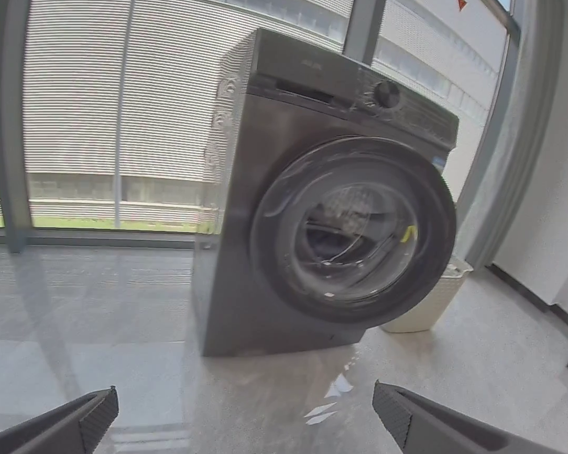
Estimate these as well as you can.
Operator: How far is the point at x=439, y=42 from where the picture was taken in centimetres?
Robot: 139.0 centimetres.
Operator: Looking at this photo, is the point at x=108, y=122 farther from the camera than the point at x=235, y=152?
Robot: Yes.
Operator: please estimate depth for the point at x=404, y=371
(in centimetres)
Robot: 90.1 centimetres.
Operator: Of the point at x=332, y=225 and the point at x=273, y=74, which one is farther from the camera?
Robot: The point at x=332, y=225.
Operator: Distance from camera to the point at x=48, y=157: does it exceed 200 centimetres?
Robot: No.
